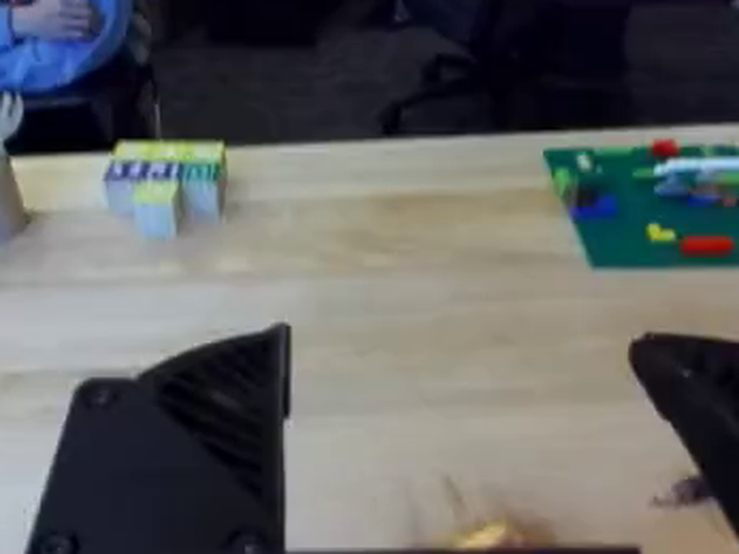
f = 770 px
**Question:** When you look at this photo, can you tell me which of the two, the surface at (378,135) or the surface at (331,216), is positioned farther away from the camera that took it?
**Answer:** surface at (378,135)

**Question:** Measure how far the surface at (331,216) and the surface at (162,158) are from each other. (in m) Leave out the unit.
**Answer:** 0.139

**Question:** Calculate the distance from the surface at (456,1) to the surface at (378,135). (in m) Leave out the unit.
**Answer:** 0.485

**Question:** The surface at (584,88) nearer to the lens than the surface at (484,399)? Reply YES or NO.
**Answer:** NO

**Question:** Say the depth of the surface at (590,239). (in m) Leave out the unit.
**Answer:** 0.575

**Question:** Which object has the greater depth, the surface at (162,158) or the surface at (456,1)?
**Answer:** surface at (456,1)

